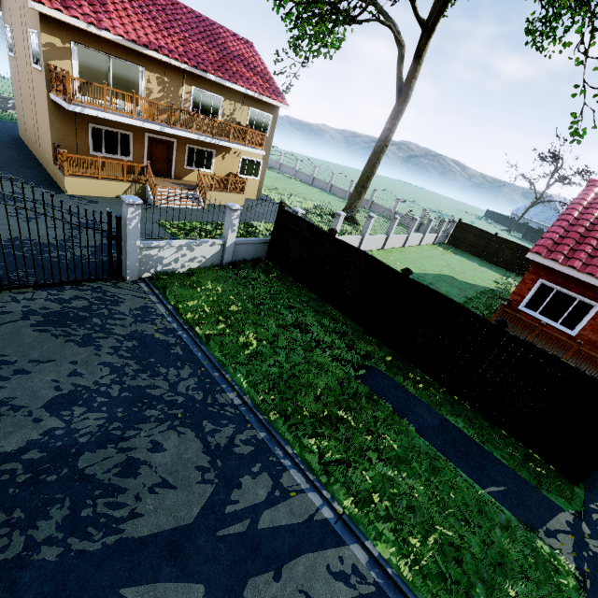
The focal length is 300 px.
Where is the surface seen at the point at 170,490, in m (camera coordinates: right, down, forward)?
(-2.01, 3.00, 4.69)

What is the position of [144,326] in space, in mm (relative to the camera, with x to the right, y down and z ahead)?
(-3970, 708, 7676)

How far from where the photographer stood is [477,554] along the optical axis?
5086mm

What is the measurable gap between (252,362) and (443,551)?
16.8 ft

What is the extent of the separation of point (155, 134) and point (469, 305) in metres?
19.5

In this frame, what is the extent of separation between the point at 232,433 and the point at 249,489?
110cm

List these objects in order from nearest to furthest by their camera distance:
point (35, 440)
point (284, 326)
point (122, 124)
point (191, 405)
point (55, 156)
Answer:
point (35, 440) → point (191, 405) → point (284, 326) → point (55, 156) → point (122, 124)

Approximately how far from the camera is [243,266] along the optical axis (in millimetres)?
12242

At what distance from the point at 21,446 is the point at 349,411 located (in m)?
6.04

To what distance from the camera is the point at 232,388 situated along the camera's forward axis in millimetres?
6797

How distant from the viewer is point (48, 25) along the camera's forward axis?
12133mm

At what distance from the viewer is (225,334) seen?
8430mm

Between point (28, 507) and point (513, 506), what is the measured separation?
8.34 m

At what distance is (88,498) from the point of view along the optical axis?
4.30 meters

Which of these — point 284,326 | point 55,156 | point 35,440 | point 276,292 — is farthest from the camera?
point 55,156

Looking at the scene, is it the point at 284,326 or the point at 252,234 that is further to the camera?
the point at 252,234

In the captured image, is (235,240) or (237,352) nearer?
(237,352)

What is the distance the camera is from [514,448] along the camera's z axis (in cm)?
736

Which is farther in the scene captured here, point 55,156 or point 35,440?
point 55,156

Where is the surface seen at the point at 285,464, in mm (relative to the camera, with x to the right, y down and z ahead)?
(-254, 3107, 5602)

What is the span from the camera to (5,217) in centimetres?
1045

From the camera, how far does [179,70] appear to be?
1594cm

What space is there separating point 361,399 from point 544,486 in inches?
172
